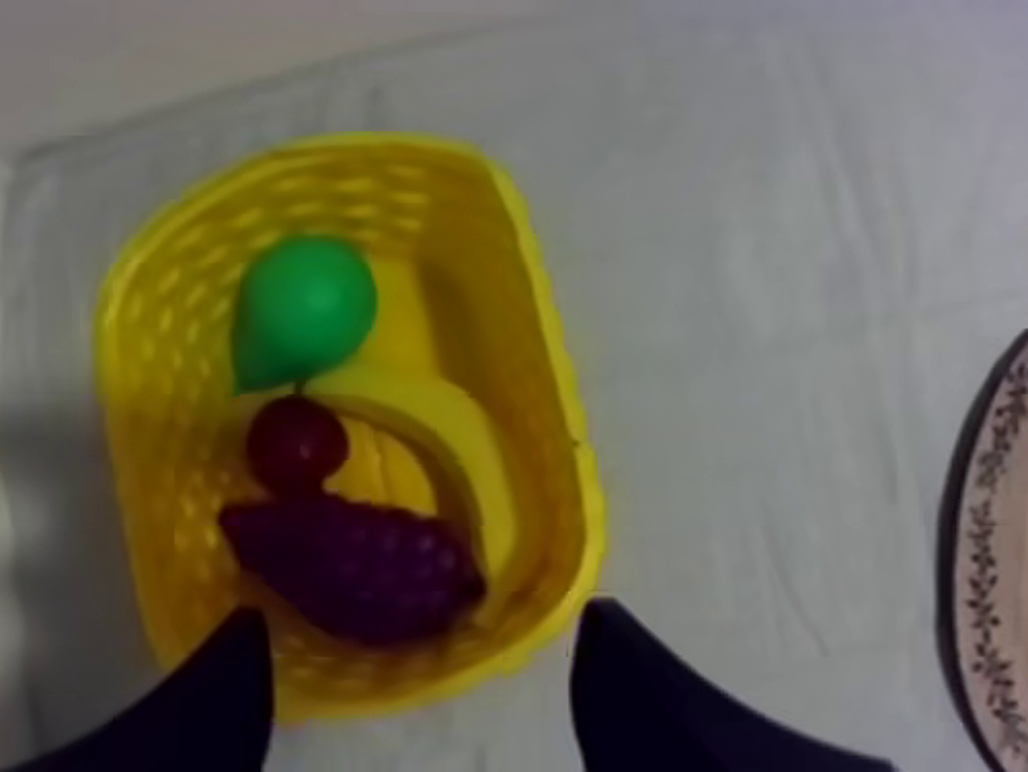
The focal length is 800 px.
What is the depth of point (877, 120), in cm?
39.5
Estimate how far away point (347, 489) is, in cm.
41.1
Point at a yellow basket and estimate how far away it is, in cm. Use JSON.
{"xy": [154, 532], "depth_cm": 32.3}
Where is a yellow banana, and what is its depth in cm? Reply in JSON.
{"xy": [436, 440], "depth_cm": 38.3}
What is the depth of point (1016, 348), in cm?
36.2
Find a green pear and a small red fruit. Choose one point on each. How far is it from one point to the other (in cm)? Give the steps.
Green pear: at (306, 309), depth ≈ 37.7 cm
Small red fruit: at (296, 440), depth ≈ 37.7 cm
Gap in the image plane ≈ 6.3 cm
Depth gap = 37.7 - 37.7 = 0.0 cm
Distance = √(gap in the image plane² + depth gap²) = √(6.3² + 0.0²) = 6.3 cm
